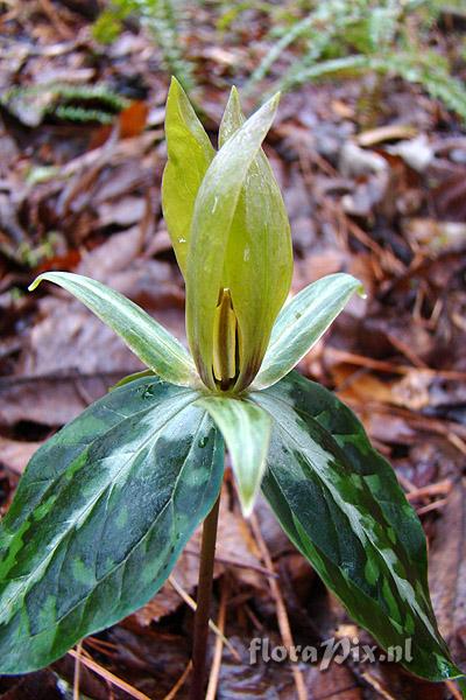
(1) how long is the thing, the yellow-green flower
Report lengths in inches.
Solution: 2.4 inches
(2) need width of the yellow-green flower
Report lengths in inches.
Solution: 0.9 inches
(3) Distance, the yellow-green flower at pixel 225,238 to the upright petal at pixel 183,167 (inches)?
Solution: 1.0 inches
